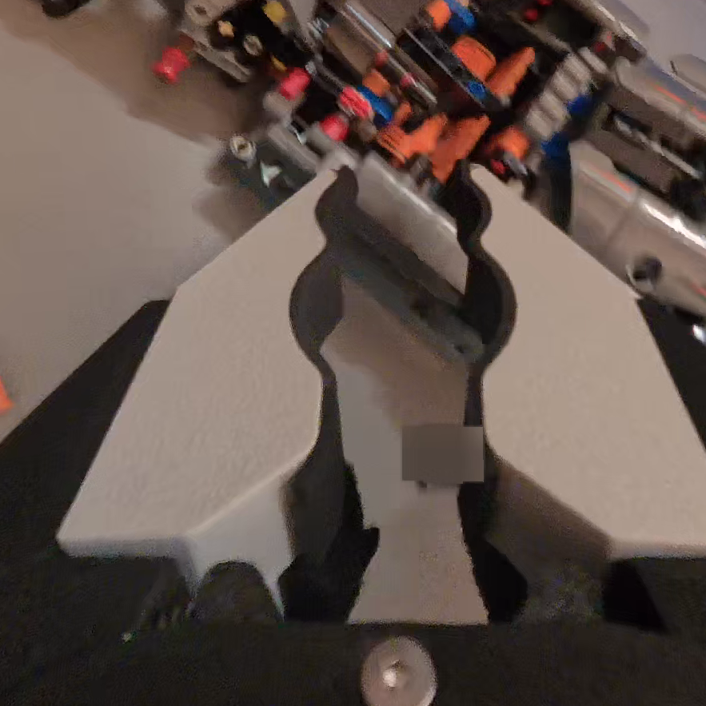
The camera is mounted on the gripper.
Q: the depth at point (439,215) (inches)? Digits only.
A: 6.6
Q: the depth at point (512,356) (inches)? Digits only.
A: 3.3
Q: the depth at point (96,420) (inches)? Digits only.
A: 3.2
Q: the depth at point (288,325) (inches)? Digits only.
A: 3.6
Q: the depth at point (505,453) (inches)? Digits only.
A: 2.9
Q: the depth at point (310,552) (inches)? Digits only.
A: 8.1
